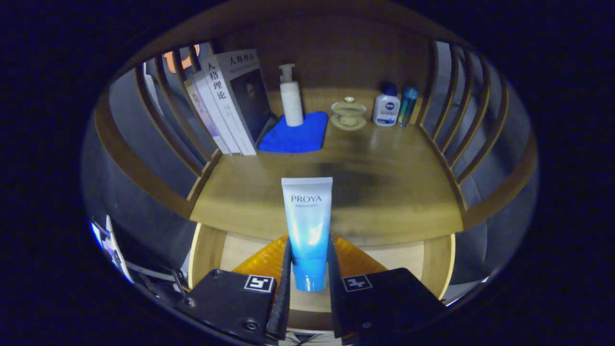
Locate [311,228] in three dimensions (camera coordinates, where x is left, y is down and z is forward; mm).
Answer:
(1, 50, 121)

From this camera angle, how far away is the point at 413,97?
0.26 m

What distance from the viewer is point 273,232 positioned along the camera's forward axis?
0.686ft

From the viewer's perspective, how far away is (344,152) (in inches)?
11.74

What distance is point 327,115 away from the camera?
0.37 m

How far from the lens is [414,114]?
0.32 m

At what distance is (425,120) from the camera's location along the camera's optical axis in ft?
0.98

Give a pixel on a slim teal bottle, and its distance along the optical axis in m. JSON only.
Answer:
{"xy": [407, 106], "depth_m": 0.287}

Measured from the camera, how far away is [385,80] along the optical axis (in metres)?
0.26

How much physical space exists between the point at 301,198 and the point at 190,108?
12.02 inches

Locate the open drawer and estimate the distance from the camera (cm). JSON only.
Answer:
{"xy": [206, 250], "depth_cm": 22.8}

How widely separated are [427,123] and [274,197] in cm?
41.5

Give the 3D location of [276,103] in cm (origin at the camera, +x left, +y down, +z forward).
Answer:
(9.0, -21.1, 35.2)

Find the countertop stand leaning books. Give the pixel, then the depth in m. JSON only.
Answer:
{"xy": [230, 101], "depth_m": 0.206}

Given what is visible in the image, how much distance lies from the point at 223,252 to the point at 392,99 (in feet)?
1.86

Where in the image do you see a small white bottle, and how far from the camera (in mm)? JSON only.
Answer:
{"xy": [387, 108], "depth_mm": 294}

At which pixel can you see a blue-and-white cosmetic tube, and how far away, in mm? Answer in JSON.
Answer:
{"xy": [307, 226], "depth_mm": 121}

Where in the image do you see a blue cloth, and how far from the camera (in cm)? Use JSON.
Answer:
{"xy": [295, 135], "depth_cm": 32.6}

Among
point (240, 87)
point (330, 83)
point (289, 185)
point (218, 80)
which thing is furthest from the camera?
point (330, 83)

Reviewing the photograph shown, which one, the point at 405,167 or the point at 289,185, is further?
the point at 405,167

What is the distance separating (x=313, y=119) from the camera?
358 mm

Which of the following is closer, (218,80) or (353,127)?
(218,80)

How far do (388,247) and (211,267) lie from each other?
15.70 inches
